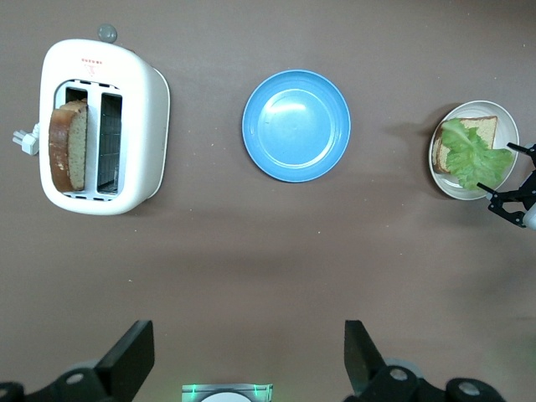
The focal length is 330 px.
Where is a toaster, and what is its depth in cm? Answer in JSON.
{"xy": [126, 92], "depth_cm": 40.9}
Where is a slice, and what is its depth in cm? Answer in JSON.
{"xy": [68, 130], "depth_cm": 35.7}
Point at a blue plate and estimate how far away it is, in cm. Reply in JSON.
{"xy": [296, 115], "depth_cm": 59.6}
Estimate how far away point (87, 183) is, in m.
0.425
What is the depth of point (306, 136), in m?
0.607
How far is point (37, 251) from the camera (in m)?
0.587
